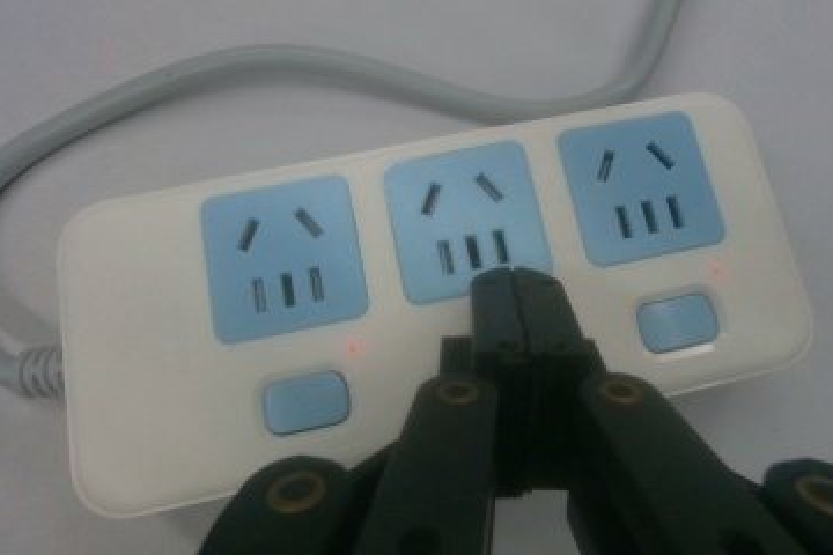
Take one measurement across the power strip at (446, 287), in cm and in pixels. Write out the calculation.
Actual size ~ 16.2 cm
Edge pixels: (68, 369), (778, 217)
Apparent size = sqrt((778 - 68)**2 + (369 - 217)**2) = 726 px
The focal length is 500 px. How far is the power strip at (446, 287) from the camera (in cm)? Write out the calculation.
Distance = focal length * actual size / apparent size = 500 * 16.2 / 726 = 11.2 cm
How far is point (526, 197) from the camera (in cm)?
11.6
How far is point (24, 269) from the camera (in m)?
0.139
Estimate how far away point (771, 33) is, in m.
0.161
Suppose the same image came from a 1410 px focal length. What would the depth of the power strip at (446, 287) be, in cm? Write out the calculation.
Distance = focal length * actual size / apparent size = 1410 * 16.2 / 726 = 31.5 cm
